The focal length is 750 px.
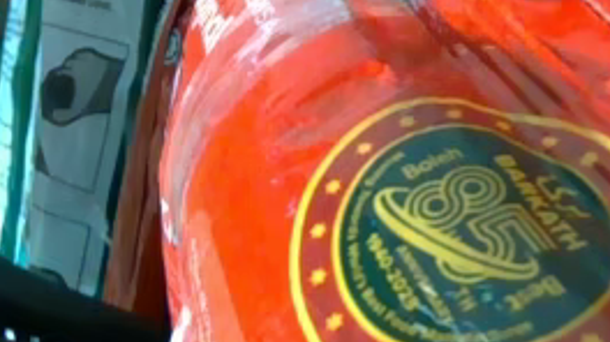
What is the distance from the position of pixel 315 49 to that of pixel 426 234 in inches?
1.35

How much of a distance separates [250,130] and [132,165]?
92 millimetres

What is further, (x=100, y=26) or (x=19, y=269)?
(x=100, y=26)

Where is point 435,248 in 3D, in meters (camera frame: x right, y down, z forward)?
(0.012, 0.007, 0.071)

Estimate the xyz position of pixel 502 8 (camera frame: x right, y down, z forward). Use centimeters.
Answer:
(2.5, -2.1, 9.5)

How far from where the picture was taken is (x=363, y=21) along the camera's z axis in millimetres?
99

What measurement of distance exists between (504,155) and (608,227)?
0.50 inches

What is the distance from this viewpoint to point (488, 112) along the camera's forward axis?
0.274 feet

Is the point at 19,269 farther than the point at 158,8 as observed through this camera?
No

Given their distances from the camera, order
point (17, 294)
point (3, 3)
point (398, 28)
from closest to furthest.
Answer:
point (398, 28)
point (17, 294)
point (3, 3)

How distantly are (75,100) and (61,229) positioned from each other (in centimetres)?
3.3

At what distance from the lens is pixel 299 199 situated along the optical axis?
0.080 m

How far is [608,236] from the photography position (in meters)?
0.071

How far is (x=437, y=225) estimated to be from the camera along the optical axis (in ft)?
0.237

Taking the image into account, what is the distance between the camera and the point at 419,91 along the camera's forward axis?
0.281 feet

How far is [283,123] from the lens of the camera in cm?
8.9

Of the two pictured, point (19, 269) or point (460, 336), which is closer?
point (460, 336)

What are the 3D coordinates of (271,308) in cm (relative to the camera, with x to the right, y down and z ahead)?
(-0.3, 1.4, 7.4)

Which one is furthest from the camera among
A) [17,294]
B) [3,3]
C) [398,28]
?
[3,3]

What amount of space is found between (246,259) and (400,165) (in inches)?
0.76

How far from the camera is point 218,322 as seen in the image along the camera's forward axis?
0.079 meters

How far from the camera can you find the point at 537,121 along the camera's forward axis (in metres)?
0.084
